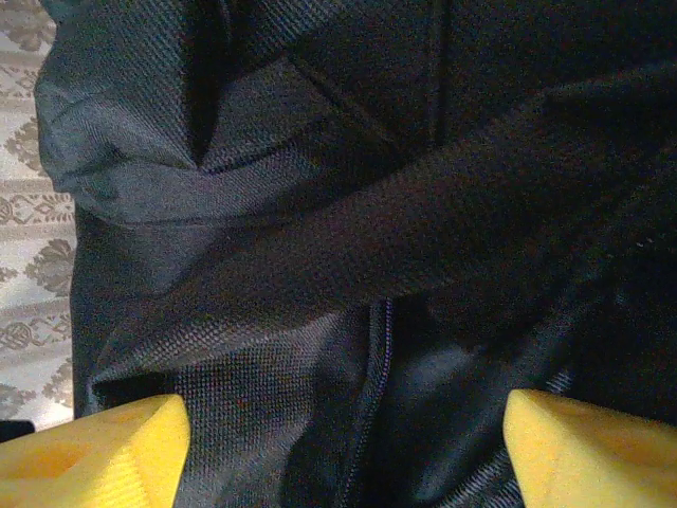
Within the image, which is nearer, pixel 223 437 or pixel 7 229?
pixel 223 437

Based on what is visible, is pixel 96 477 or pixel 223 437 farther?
pixel 223 437

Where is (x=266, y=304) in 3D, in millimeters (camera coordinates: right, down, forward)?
(-16, 11, 87)

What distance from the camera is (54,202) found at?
0.48 meters

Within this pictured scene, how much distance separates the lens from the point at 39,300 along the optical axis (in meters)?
0.47

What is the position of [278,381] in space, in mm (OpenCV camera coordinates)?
(-17, 34, 110)

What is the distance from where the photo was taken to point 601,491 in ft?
0.20

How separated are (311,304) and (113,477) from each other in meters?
0.04

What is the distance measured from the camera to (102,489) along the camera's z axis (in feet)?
0.20

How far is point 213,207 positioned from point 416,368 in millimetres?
75

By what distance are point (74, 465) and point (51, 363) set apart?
0.52 metres

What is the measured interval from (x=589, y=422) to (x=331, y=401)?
0.07m

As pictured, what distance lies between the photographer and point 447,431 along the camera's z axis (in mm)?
111

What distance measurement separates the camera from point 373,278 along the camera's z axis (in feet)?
0.29

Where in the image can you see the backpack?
(317, 212)

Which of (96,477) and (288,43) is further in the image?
(288,43)

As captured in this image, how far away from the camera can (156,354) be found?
0.09m

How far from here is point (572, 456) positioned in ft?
0.22
